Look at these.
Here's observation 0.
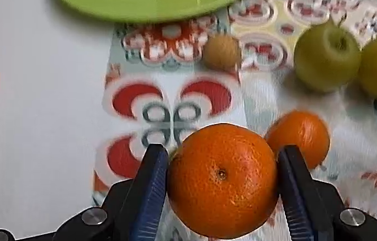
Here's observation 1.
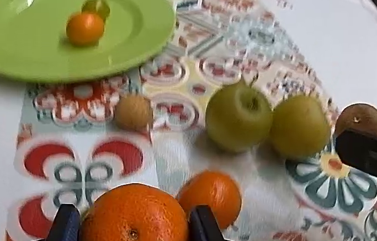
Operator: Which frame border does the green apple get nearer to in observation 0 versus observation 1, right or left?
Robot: Right.
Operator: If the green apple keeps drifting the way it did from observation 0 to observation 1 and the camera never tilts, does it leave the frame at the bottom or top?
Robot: Bottom.
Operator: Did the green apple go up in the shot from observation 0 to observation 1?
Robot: No.
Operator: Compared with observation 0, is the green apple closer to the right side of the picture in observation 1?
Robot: No.
